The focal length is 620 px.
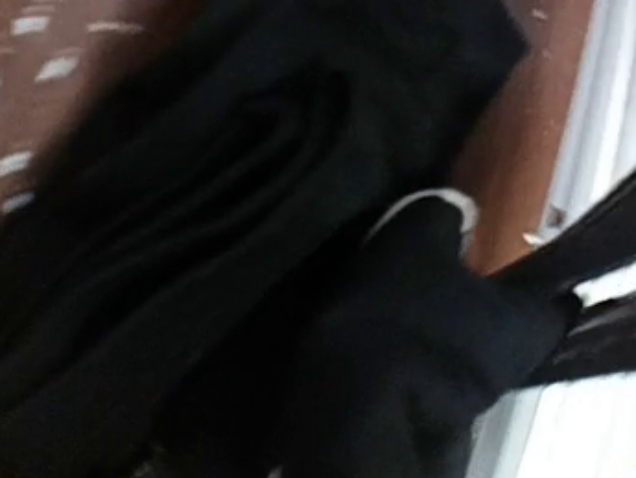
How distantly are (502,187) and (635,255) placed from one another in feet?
0.273

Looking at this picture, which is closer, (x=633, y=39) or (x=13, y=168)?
(x=13, y=168)

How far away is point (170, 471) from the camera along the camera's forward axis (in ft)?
0.345

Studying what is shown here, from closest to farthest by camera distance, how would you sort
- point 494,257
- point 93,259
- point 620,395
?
point 93,259 → point 494,257 → point 620,395

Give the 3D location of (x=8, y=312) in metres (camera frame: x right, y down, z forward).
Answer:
(-0.047, 0.012, 0.086)

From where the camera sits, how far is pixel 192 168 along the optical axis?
0.317 ft

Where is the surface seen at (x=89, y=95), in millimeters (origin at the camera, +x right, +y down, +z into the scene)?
(-39, -23, 99)

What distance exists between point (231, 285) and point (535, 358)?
54mm

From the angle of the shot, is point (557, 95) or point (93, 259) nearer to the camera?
point (93, 259)

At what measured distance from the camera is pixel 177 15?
0.355ft

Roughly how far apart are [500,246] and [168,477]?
0.116m

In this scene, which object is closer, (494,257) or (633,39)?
(494,257)

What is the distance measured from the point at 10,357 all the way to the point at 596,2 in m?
0.240

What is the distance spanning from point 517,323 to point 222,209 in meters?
0.053

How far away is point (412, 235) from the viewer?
108 millimetres

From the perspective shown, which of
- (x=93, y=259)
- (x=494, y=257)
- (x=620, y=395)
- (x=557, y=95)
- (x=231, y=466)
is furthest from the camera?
(x=620, y=395)

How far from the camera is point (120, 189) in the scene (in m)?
0.092

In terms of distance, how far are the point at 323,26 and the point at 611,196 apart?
0.191 ft

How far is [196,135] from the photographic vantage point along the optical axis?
0.096 meters

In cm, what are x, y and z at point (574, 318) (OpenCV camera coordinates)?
(4.8, 1.6, 11.0)

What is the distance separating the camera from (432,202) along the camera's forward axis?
0.374 ft

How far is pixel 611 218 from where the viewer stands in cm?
9.7

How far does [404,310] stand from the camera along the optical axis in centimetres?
9.8
